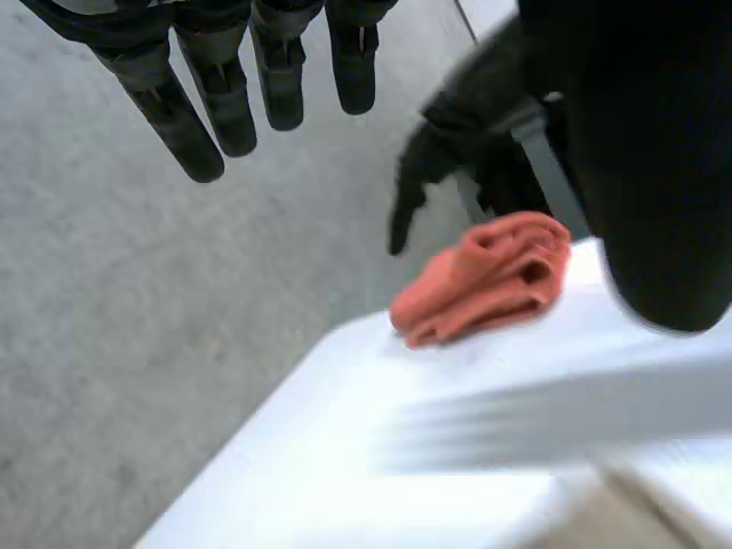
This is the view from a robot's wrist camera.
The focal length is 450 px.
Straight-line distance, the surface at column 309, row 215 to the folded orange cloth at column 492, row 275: 535 mm.
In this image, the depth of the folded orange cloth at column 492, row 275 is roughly 511 mm.
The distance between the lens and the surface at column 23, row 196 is 554 mm.
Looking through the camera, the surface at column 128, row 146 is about 681 mm away.
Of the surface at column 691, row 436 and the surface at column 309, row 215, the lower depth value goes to the surface at column 691, row 436.
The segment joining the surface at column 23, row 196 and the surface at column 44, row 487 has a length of 346 mm.
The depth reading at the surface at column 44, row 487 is 481 mm.
